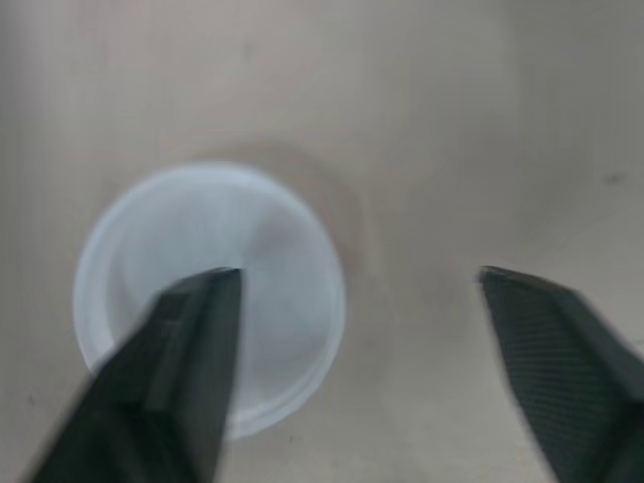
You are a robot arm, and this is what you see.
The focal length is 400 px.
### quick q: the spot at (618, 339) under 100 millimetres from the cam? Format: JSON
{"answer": true}

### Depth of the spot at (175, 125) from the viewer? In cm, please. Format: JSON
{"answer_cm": 11.3}

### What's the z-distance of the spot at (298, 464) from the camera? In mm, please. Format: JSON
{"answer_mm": 101}

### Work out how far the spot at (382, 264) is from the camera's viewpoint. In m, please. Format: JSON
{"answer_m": 0.107}

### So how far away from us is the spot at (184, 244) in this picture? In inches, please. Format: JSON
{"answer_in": 4.0}

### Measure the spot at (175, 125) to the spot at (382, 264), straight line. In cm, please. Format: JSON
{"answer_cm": 7.1}

